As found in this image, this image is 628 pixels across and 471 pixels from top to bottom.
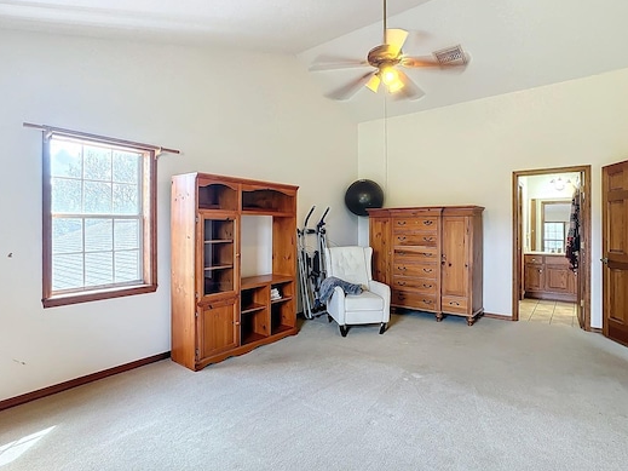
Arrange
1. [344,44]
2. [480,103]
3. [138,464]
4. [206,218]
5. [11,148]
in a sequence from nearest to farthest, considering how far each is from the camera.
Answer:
[138,464] < [11,148] < [206,218] < [344,44] < [480,103]

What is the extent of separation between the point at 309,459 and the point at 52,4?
10.8 ft

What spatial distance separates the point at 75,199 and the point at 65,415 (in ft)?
5.51

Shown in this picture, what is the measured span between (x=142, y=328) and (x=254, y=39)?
3.11 meters

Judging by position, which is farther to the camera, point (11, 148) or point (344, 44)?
point (344, 44)

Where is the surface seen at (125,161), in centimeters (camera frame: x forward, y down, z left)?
(351, -70, 178)

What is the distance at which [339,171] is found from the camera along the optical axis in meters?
6.11

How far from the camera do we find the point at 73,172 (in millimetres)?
3164

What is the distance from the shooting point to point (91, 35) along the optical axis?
3.04 metres

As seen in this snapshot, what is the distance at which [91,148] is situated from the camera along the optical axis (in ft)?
10.7

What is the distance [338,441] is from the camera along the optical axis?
2.37m

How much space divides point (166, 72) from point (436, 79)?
3.53 meters

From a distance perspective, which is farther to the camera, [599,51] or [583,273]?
[583,273]

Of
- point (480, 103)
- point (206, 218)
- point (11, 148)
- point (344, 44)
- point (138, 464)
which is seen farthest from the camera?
point (480, 103)

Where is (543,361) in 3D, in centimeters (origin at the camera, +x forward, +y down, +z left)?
(368, 124, -227)

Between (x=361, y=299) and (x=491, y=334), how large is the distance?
5.44 ft

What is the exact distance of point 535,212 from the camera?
7461mm

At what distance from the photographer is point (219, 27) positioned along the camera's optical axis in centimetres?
329

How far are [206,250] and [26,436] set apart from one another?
2040 mm

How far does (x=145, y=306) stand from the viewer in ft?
11.9

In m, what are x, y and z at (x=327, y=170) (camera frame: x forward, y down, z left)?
(5.85, -1.04, -0.21)

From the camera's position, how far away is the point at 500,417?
2.63 meters

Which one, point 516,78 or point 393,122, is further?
point 393,122
